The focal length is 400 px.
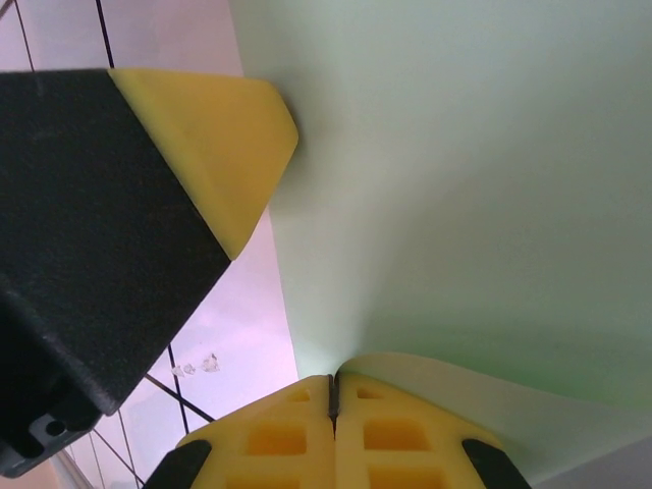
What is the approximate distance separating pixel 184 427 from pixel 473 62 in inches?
7.83

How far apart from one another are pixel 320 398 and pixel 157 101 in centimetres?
6.0

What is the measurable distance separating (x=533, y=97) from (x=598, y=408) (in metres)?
0.05

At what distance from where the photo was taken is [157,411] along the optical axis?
0.22 meters

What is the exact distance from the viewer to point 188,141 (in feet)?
0.22

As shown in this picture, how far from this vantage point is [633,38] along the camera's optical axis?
0.05 metres

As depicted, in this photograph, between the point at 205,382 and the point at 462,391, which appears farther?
the point at 205,382

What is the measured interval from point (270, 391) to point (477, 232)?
0.304 feet

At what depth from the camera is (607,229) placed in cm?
6.1

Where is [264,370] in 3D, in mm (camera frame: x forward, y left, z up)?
(135, 21, -41)

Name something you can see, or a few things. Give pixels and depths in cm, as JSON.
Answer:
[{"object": "sheet", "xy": [458, 183], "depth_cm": 7.4}]

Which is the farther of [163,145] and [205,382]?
[205,382]

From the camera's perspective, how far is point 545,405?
0.07 metres

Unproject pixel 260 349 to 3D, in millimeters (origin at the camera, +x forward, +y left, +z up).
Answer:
(133, 22, -33)

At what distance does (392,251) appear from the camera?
88 mm

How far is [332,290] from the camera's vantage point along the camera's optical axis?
4.09 inches

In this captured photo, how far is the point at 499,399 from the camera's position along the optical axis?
3.12 inches
